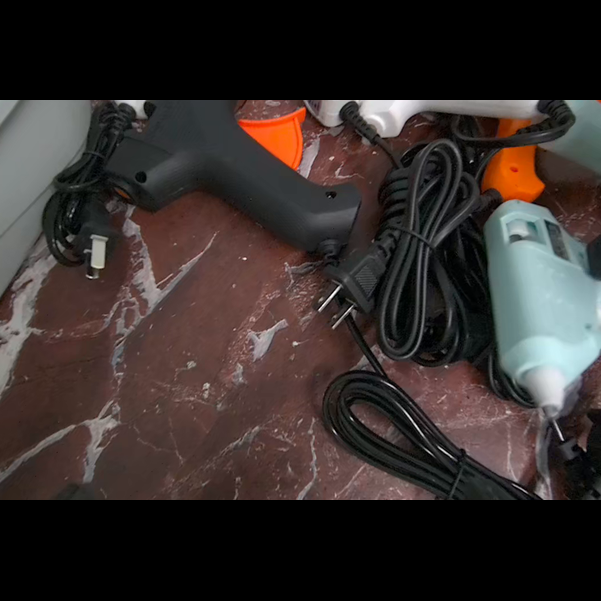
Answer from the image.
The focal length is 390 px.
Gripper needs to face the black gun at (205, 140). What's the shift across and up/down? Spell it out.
forty millimetres left; fifty-six millimetres up
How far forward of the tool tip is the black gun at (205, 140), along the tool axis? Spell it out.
one hundred sixty-one millimetres
